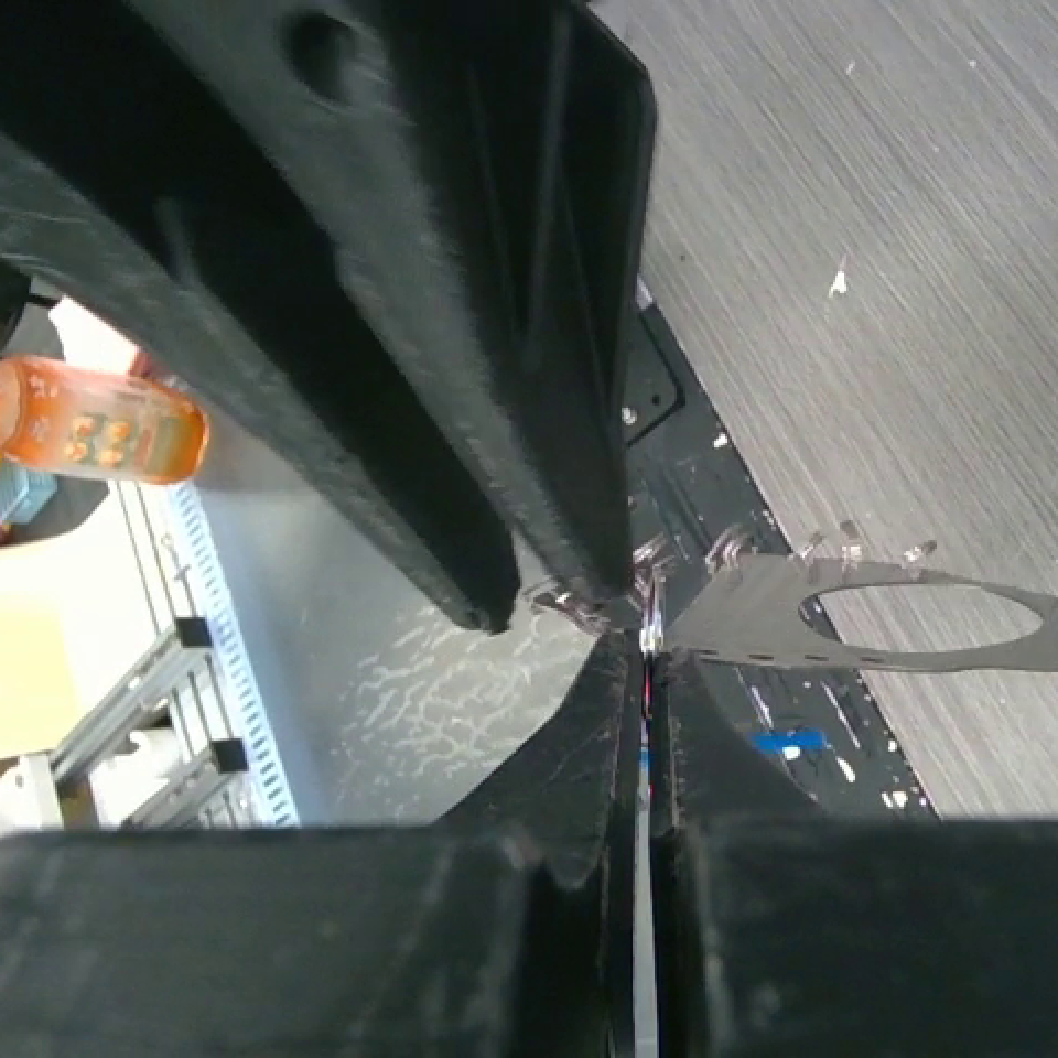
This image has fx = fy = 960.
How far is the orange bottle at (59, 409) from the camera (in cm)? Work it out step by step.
Physical size ≈ 8.6 cm
Edge pixels: (46, 469), (70, 364)
Apparent size = √((70 - 46)² + (469 - 364)²) = 108 px
Distance from the camera = focal length × physical size / apparent size = 960 × 8.6 / 108 = 76.4 cm
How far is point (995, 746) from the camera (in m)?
0.465
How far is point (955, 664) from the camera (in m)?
0.475
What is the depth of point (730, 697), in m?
0.544
